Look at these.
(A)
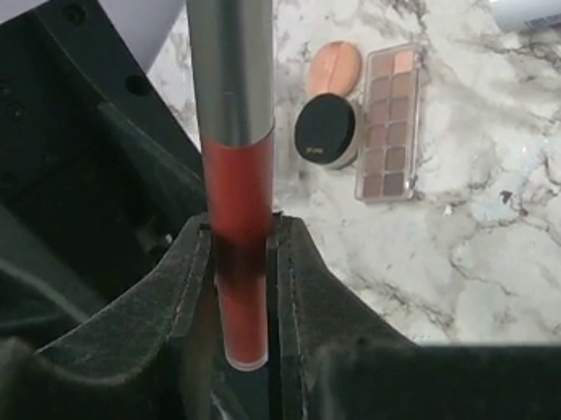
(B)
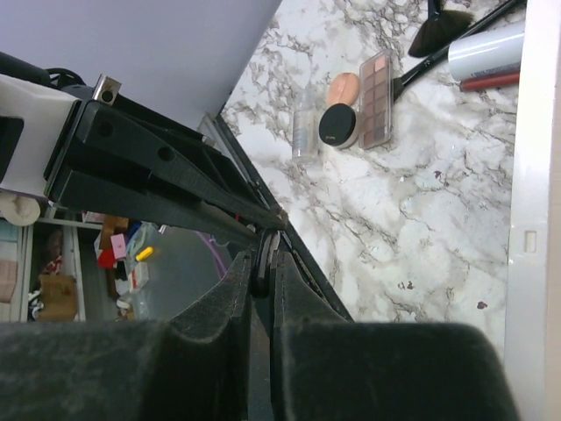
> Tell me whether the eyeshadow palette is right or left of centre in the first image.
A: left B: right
B: right
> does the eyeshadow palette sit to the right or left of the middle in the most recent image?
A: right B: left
A: right
